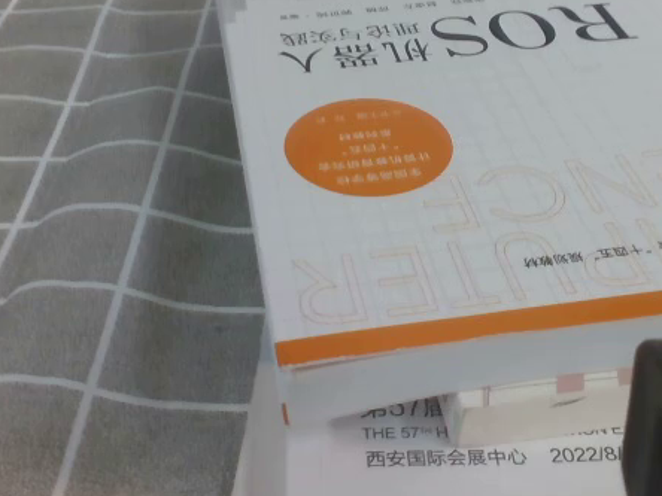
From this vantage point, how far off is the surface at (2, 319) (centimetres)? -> 29.1 cm
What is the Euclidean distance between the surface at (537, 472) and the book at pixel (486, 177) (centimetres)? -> 8.5 cm
